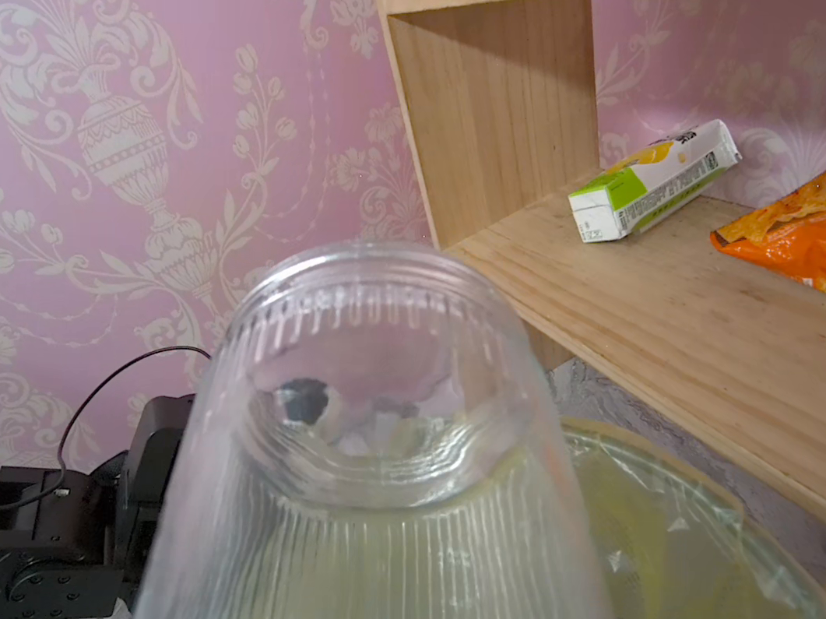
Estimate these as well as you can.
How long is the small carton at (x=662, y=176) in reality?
About 149 mm, I think.
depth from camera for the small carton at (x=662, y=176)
Depth: 427 mm.
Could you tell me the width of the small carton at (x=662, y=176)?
roughly 55 mm
